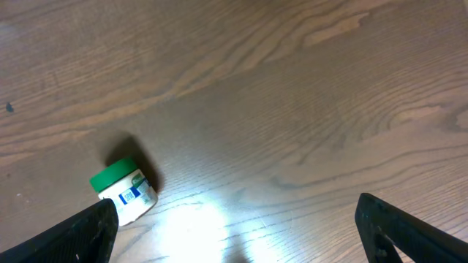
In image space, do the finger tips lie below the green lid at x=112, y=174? Yes
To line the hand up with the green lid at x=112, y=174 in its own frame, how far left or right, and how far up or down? Left 16.7 cm / down 12.0 cm
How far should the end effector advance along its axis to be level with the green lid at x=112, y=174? Approximately 20.1 cm
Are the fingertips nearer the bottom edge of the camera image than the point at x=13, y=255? No
